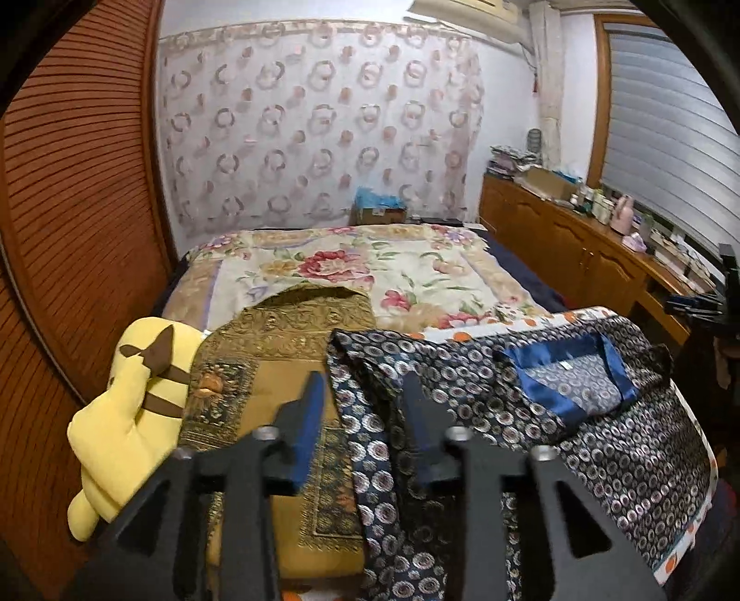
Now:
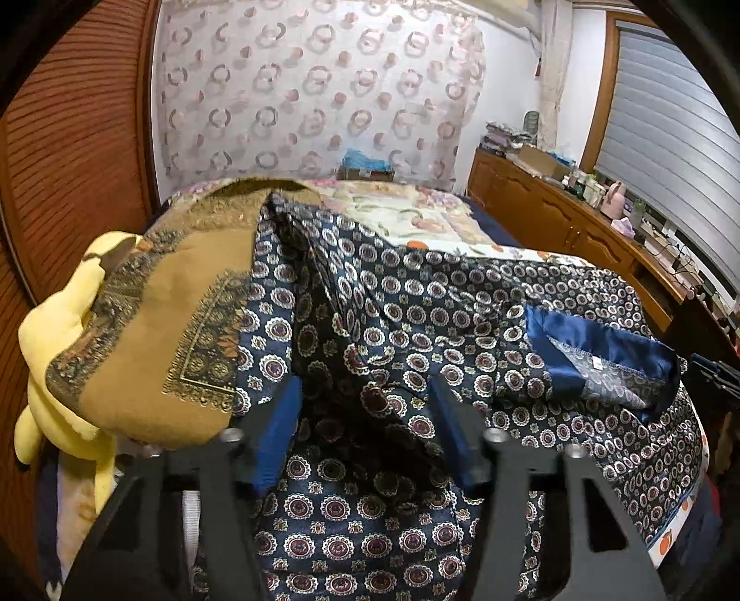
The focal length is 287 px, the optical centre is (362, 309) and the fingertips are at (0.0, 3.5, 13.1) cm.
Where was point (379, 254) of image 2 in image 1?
[440, 370]
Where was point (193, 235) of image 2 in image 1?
[260, 367]
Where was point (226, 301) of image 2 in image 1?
[331, 461]
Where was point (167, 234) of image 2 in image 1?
[233, 367]
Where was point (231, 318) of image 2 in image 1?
[341, 478]
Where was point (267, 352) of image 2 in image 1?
[379, 503]
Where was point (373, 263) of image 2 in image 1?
[439, 382]
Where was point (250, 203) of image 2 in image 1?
[306, 319]
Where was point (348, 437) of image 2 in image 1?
[437, 538]
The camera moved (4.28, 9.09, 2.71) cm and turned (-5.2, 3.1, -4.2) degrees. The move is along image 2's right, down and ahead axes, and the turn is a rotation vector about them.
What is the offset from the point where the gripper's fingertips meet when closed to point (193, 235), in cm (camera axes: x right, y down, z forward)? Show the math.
In image 1: (260, 367)
Lens distortion: too large to triangulate
Estimated depth ≈ 21.6 cm
Right of the camera ≈ -15.0 cm
Down from the camera ≈ -6.6 cm
Offset = (right, down, depth) − fingertips = (-15.0, -6.6, 21.6) − (0.0, 3.5, 13.1) = (-15.0, -10.1, 8.5) cm
Between the fingers? no
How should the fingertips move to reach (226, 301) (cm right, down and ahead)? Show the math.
In image 1: (331, 461)
Lens distortion: too large to triangulate
Estimated depth ≈ 15.8 cm
Right of the camera ≈ -8.2 cm
Down from the camera ≈ -0.5 cm
Offset = (right, down, depth) − fingertips = (-8.2, -0.5, 15.8) − (0.0, 3.5, 13.1) = (-8.2, -4.0, 2.7) cm
Between the fingers? no
